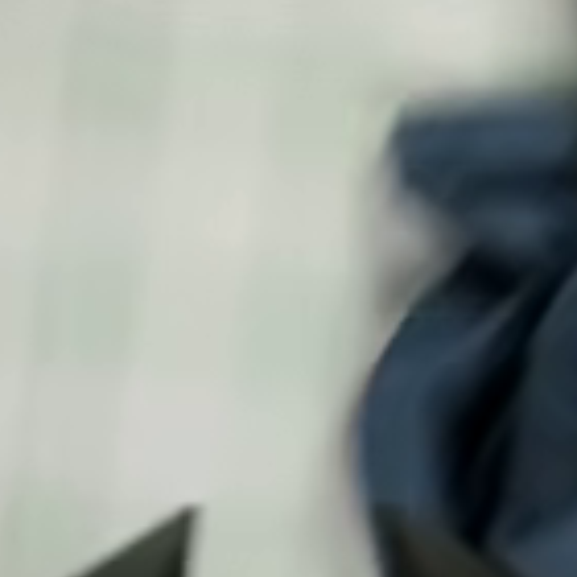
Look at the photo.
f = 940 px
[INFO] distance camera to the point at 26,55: 37.9 centimeters
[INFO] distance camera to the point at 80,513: 36.2 centimeters
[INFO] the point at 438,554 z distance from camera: 16.3 centimeters
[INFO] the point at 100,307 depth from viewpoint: 37.2 centimeters
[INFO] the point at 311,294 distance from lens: 37.3 centimeters
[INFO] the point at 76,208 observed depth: 37.5 centimeters
